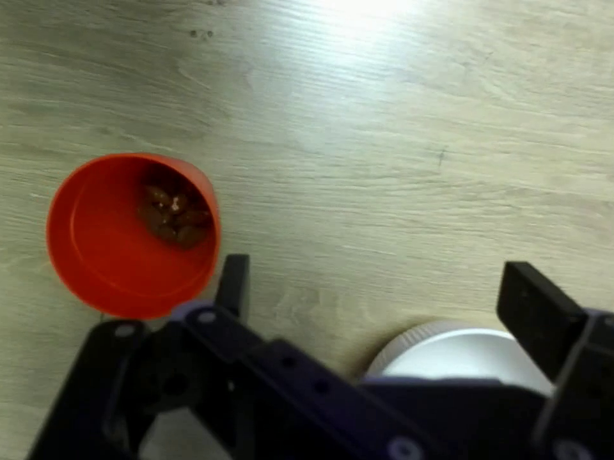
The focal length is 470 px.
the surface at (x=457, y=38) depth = 34cm
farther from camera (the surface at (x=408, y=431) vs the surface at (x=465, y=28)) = the surface at (x=465, y=28)
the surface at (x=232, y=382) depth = 10cm
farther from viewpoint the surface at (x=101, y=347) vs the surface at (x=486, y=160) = the surface at (x=486, y=160)
